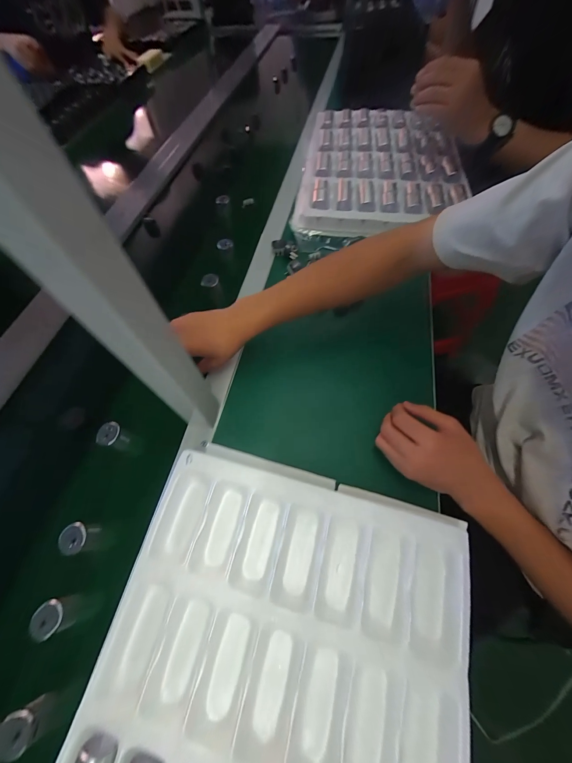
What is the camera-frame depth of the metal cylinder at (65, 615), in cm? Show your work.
Edges: (28, 633), (101, 595)
Actual span across the view ≈ 9.0 cm
Apparent span = √((101 − 28)² + (633 − 595)²) = 82 px
Focal length ≈ 280 px
Depth = focal length × actual span / apparent span = 280 × 9.0 / 82 = 30.7 cm
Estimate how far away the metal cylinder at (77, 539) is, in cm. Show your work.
Edges: (57, 539), (101, 539)
Actual span across the view ≈ 5.1 cm
Apparent span = 101 − 57 = 44 px
Depth = focal length × actual span / apparent span = 280 × 5.1 / 44 = 32.5 cm
